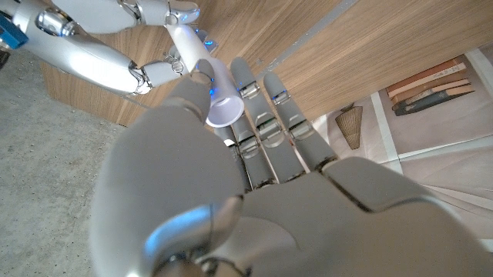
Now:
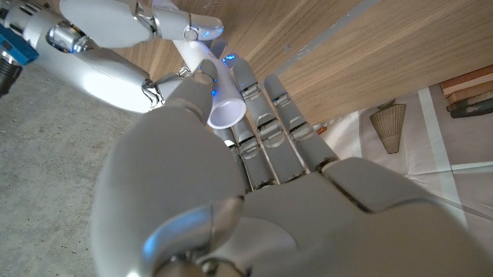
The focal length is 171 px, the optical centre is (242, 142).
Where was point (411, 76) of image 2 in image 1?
[363, 83]
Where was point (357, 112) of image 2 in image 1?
[325, 115]
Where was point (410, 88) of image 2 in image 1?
[364, 92]
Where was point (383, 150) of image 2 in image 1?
[347, 146]
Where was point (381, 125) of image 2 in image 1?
[345, 125]
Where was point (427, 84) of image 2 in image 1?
[376, 89]
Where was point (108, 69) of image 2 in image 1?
moved
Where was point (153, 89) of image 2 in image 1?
moved
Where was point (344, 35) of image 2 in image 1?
[306, 50]
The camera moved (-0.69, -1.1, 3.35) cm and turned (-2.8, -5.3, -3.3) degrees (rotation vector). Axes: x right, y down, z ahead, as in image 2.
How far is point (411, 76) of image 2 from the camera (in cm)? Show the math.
Match in image 1: (363, 83)
Lens distortion: small, but non-square pixels can throw off triangulation
Depth by eye ≈ 38.0 cm
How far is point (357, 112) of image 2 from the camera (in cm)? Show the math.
Match in image 1: (325, 115)
Lens distortion: small
With the camera's turn undone = (325, 115) rotated by (2.8, 5.3, 3.3) degrees = (348, 110)
Disparity in x = 348 − 357 = -9 px, too small to triangulate
Depth by eye ≈ 51.0 cm
